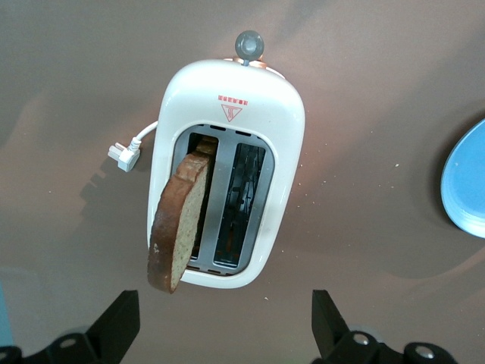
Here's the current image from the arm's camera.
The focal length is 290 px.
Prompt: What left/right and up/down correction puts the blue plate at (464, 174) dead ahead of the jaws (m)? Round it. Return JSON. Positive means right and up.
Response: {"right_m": 0.32, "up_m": 0.06}

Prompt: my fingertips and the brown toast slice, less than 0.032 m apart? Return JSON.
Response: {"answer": false}

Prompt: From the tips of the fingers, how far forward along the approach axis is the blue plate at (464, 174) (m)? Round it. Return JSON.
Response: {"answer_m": 0.25}

